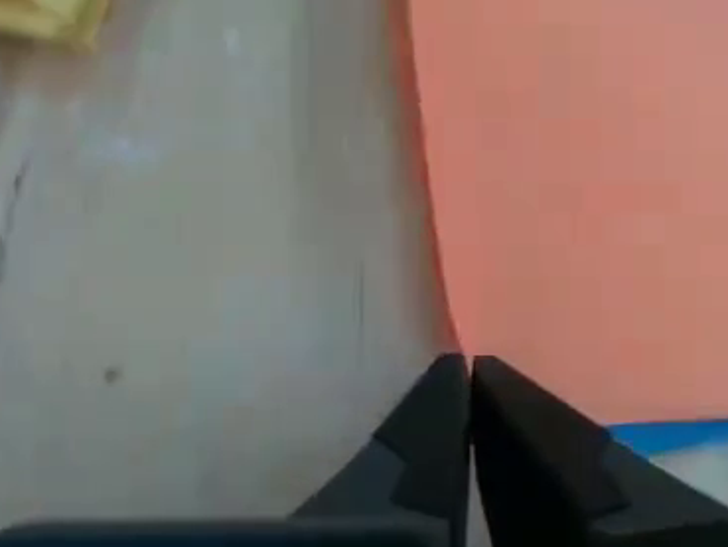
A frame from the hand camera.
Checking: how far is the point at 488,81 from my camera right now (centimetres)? around 14.6 cm
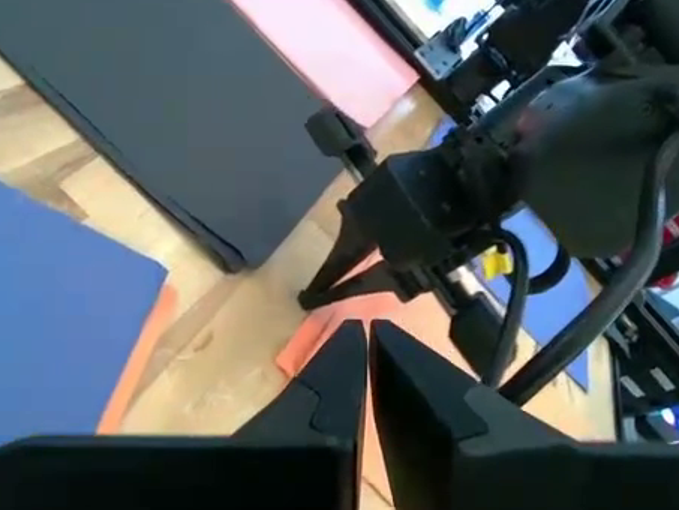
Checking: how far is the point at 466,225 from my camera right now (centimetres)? around 25.6 cm
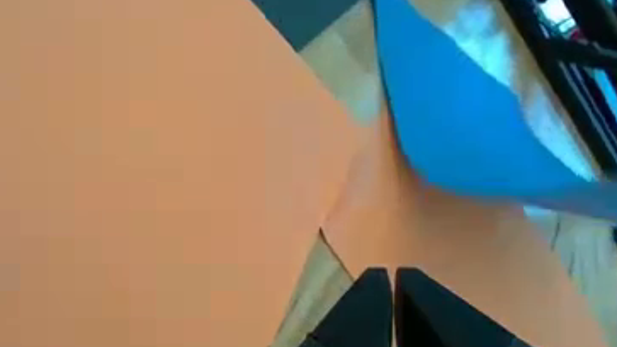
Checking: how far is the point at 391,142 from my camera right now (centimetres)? around 34.7 cm
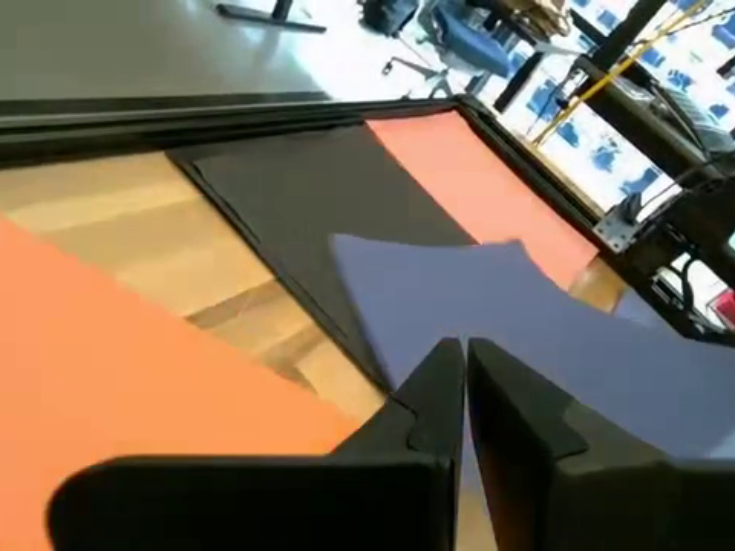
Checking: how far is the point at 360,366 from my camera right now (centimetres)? around 35.4 cm
